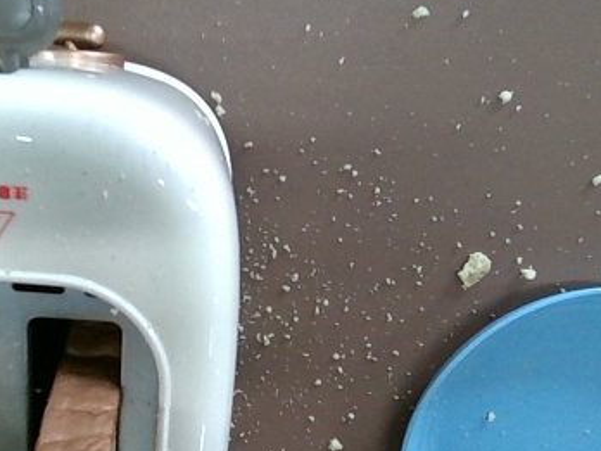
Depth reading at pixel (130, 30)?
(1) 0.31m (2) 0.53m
1
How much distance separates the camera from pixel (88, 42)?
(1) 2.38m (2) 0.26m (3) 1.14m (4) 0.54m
2
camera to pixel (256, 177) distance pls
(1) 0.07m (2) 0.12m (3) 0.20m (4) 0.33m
4
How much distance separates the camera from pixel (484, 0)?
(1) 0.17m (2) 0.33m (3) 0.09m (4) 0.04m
2
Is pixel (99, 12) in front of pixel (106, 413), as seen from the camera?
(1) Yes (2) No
2
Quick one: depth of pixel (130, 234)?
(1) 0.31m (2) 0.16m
2
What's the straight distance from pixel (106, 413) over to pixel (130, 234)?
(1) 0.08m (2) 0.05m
2
